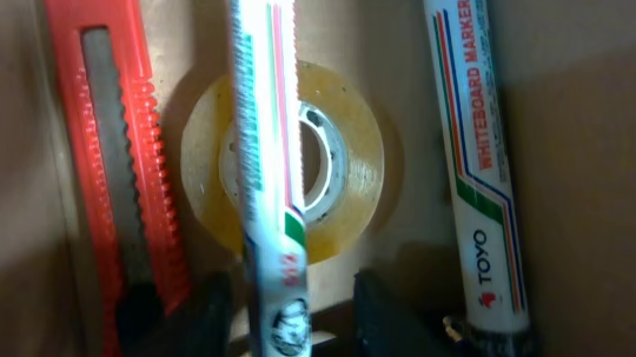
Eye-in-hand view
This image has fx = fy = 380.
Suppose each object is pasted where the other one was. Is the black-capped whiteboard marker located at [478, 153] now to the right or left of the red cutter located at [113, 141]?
Left
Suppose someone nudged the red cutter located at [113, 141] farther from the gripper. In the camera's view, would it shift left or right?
Left
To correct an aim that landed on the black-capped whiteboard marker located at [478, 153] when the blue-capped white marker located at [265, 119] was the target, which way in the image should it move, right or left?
Left
